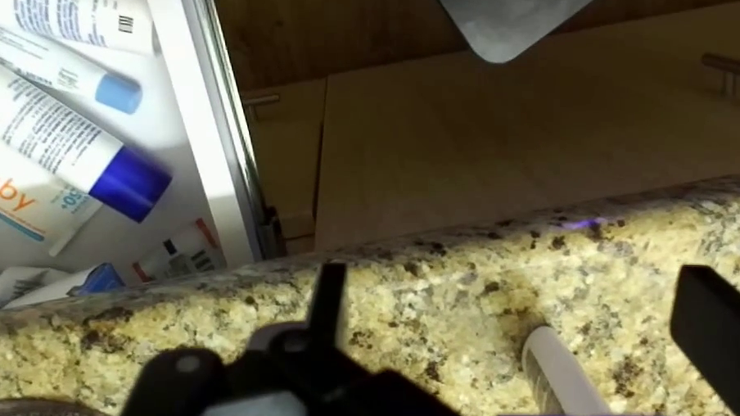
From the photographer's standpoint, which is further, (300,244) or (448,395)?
(300,244)

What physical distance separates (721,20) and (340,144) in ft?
2.31

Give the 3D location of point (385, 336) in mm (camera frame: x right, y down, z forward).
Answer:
(8, 65, 306)

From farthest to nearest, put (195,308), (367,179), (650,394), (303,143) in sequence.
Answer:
(303,143)
(367,179)
(650,394)
(195,308)

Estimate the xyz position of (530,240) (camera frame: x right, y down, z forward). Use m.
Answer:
(0.080, 0.016, 0.294)

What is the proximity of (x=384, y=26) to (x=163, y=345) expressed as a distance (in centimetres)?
86.7

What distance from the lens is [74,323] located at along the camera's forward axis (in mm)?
304

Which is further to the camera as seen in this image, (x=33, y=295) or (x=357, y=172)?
(x=357, y=172)

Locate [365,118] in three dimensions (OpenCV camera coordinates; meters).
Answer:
(-0.005, -0.101, 0.676)

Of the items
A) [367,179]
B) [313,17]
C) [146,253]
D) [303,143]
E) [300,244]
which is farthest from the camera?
[313,17]

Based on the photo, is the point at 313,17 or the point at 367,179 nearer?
the point at 367,179

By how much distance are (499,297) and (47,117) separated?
10.73 inches

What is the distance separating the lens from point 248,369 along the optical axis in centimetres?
11.5

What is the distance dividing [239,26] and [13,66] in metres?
0.73

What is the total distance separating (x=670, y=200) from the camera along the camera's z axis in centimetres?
30.0

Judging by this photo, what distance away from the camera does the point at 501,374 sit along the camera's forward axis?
12.49 inches

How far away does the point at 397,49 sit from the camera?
1.08 metres

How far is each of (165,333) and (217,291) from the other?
3.2cm

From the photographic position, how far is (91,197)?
0.40 m

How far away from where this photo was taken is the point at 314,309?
0.13m

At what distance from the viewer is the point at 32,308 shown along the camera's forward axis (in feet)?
1.04

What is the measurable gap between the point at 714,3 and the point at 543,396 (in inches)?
43.58

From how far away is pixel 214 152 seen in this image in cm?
33.3
